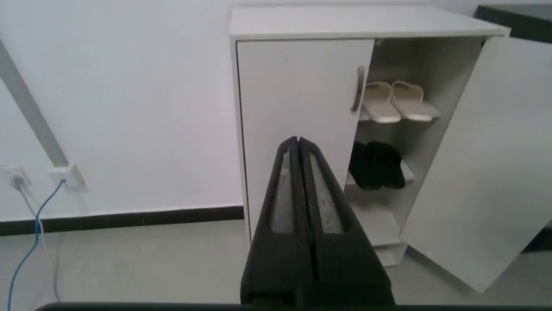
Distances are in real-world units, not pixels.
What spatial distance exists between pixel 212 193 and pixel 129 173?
266mm

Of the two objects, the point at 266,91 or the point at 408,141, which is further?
the point at 408,141

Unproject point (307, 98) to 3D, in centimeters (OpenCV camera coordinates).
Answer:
(5.9, -11.0, 50.4)

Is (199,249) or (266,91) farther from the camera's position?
(199,249)

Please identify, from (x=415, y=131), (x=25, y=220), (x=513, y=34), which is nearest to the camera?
(x=513, y=34)

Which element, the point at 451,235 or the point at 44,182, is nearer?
the point at 451,235

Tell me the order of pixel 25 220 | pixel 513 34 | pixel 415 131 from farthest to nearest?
pixel 25 220 > pixel 415 131 > pixel 513 34

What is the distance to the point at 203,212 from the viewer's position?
100.1cm

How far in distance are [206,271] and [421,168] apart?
2.306ft

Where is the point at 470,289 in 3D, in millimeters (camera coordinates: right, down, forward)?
(612, 404, 876)

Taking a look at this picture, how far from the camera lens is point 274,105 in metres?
0.50

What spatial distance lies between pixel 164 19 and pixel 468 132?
0.70 m

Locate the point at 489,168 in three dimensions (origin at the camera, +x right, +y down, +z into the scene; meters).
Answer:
(0.443, 0.016, 0.578)

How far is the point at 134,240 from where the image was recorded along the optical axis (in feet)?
3.19

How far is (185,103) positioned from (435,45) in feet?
2.07

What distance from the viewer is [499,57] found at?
49.0 centimetres

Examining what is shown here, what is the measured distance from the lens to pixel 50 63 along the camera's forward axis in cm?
66.3

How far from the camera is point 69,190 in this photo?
89.1 centimetres

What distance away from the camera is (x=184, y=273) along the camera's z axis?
894mm

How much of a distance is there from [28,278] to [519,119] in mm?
1341

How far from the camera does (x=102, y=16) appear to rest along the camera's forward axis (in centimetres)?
61.9

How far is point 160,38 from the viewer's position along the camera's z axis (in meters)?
0.66

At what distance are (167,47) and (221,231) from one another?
62.1 centimetres
